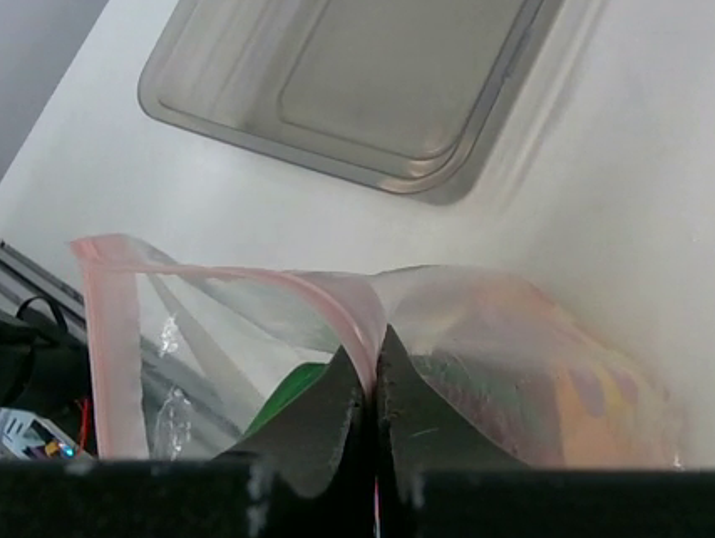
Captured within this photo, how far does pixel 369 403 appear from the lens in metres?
0.11

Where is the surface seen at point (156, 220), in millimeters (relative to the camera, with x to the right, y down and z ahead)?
(-189, -45, 624)

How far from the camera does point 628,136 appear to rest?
1.509ft

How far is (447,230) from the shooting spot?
0.49 metres

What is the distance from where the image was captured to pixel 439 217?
1.643 ft

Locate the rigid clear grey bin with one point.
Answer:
(365, 47)

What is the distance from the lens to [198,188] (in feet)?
2.01

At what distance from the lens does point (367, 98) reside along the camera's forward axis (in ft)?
1.85

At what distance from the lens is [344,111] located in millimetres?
570

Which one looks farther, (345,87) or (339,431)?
(345,87)

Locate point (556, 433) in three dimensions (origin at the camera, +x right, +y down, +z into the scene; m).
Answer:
(0.119, 0.098, 0.385)

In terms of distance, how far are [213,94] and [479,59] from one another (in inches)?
10.34

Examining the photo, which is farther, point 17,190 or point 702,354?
point 17,190

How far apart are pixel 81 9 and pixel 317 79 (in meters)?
0.38

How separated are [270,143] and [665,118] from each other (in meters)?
0.32

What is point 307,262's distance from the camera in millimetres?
536

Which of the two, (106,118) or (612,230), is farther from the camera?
(106,118)

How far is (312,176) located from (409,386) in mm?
462
